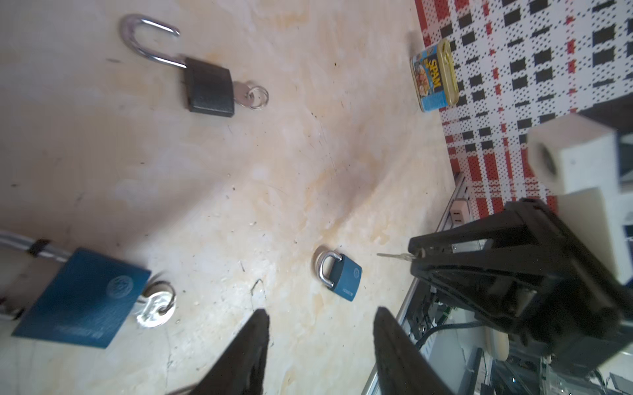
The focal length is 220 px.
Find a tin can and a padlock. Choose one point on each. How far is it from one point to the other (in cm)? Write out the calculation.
Tin can: pixel (432, 63), depth ≈ 37.0 cm
Padlock: pixel (344, 281), depth ≈ 23.2 cm
Offset in the image plane ≈ 33.1 cm
Depth offset = 37.0 - 23.2 = 13.8 cm
Straight-line distance = √(offset in the image plane² + depth offset²) = √(33.1² + 13.8²) = 35.9 cm
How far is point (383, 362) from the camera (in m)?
0.082
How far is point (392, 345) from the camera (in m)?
0.073
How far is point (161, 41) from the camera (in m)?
0.143
